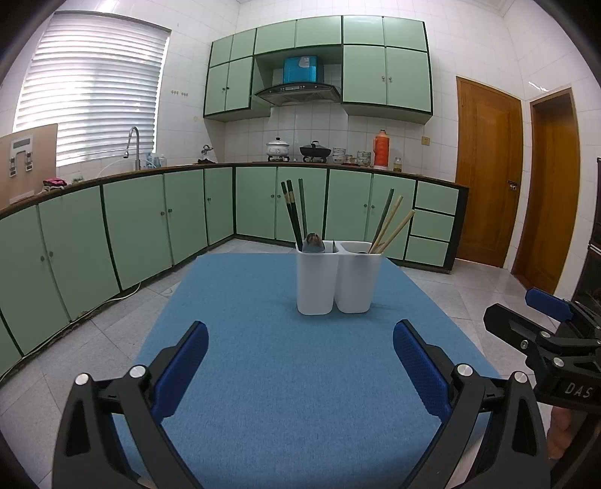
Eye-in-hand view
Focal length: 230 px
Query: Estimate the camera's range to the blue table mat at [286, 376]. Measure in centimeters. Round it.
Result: About 28 centimeters.
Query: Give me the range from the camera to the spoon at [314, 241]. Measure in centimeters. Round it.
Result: Somewhere near 37 centimeters.
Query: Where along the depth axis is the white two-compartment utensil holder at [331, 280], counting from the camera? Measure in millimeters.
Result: Close to 391 millimeters.
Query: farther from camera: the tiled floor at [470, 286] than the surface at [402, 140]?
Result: no
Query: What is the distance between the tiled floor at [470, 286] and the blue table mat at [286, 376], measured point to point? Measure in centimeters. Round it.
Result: Straight line: 192 centimeters.
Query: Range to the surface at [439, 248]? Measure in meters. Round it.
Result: The surface at [439, 248] sits about 1.69 meters away.
